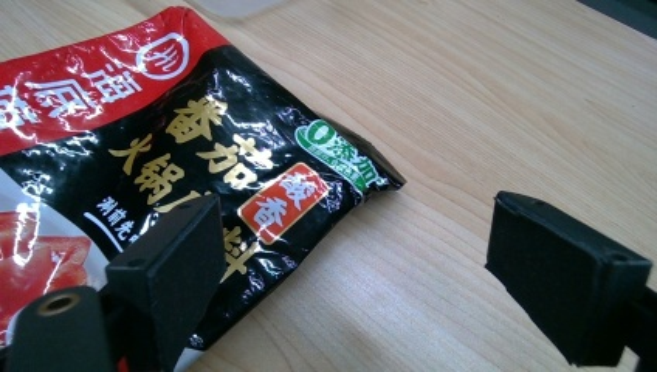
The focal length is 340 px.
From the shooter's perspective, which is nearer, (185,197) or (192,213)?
(192,213)

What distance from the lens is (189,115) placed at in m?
0.135

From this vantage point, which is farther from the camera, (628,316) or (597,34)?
(597,34)

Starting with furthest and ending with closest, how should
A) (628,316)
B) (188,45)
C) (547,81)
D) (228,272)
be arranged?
(547,81) > (188,45) > (228,272) > (628,316)

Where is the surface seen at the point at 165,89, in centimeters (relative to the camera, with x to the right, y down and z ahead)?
(-7.3, -4.3, 15.1)

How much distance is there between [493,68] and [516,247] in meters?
0.227

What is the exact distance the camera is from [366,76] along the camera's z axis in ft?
0.742

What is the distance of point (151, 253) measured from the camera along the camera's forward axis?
0.064 meters

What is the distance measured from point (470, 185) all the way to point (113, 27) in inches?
9.14

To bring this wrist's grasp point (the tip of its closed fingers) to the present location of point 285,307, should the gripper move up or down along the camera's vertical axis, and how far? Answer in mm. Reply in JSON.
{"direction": "down", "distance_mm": 42}

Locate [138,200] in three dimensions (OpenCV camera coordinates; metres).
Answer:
(-0.068, 0.005, 0.121)

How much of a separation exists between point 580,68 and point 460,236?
0.234 metres

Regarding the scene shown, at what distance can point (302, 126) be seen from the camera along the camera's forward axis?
14.3 cm

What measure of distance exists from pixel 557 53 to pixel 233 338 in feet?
1.140

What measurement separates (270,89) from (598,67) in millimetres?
317

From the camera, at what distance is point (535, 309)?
0.078 m

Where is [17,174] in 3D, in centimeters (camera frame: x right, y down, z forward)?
(-10.6, -0.4, 11.5)

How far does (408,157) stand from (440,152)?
0.075 feet

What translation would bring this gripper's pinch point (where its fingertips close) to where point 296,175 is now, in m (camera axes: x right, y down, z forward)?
(-0.021, -0.010, 0.018)

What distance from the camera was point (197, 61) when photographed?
15.2 centimetres

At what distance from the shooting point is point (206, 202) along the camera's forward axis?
0.281ft

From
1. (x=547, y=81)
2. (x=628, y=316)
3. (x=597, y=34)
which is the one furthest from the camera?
(x=597, y=34)

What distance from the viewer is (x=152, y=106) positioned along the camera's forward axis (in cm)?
14.5

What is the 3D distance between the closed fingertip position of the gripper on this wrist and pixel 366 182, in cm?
2.9

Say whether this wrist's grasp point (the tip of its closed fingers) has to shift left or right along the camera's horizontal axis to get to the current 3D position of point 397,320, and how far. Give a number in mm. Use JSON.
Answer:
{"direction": "right", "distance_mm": 20}

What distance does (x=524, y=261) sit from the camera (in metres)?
0.081

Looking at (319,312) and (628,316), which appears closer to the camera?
(628,316)
